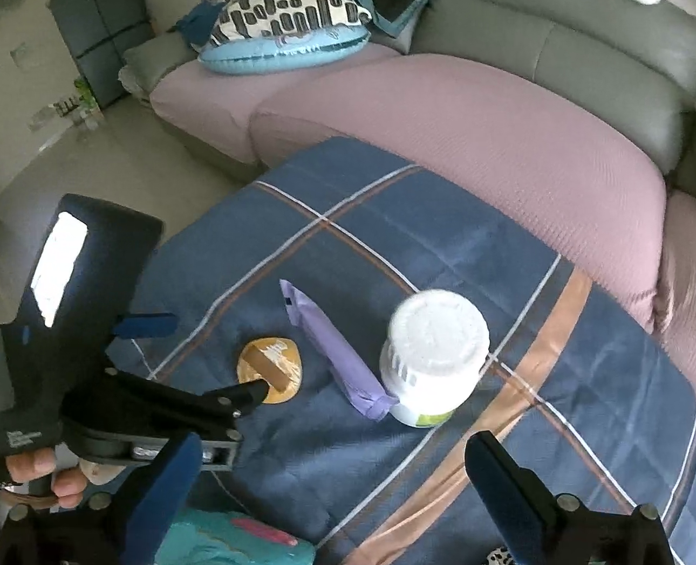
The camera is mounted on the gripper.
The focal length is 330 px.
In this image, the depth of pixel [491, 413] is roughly 21cm.
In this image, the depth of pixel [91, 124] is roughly 242cm.
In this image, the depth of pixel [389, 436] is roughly 21cm.
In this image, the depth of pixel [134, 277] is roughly 10cm.
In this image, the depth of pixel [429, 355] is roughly 15cm.
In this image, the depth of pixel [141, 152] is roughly 162cm.
